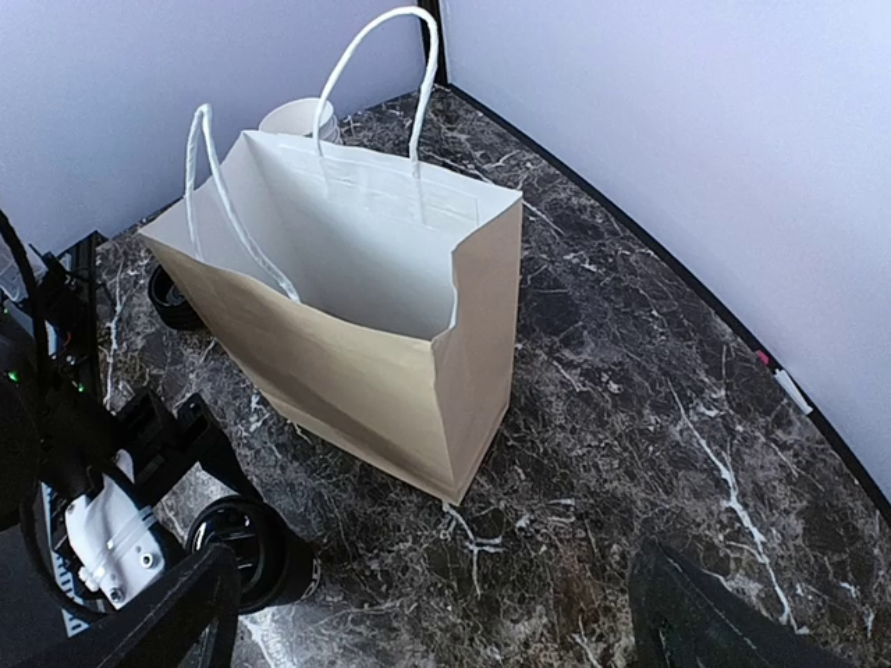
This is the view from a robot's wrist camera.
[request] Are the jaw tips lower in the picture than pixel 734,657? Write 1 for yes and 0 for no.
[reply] 0
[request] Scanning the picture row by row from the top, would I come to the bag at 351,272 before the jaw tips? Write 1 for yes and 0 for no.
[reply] 1
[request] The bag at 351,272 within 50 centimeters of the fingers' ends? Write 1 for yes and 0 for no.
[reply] 1
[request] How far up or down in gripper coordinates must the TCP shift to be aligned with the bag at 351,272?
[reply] down: 3.2 centimeters
